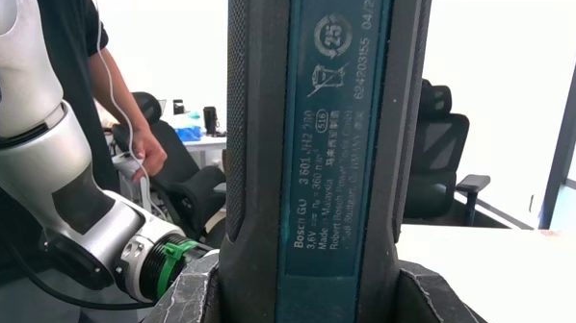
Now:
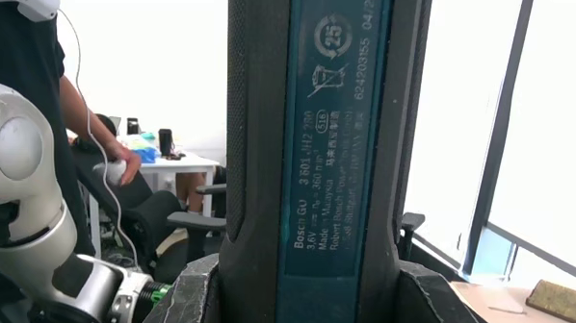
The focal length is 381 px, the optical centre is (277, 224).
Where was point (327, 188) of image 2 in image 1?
moved
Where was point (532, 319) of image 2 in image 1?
out of view
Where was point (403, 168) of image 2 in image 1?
on the gripper
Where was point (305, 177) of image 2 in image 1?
moved
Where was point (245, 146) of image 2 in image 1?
on the gripper
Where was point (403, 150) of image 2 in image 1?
on the gripper
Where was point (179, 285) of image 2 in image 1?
on the gripper
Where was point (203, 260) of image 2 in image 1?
on the gripper
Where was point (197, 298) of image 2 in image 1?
on the gripper
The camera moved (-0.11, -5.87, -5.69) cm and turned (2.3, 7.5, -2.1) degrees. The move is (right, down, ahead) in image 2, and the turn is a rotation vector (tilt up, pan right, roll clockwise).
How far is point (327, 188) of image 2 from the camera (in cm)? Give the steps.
Same point in image 1: it moved, so can't triangulate
Depth ≈ 6.4 cm
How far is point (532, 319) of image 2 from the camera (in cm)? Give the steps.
Same point in image 1: out of view, so can't triangulate
Depth ≈ 58.6 cm
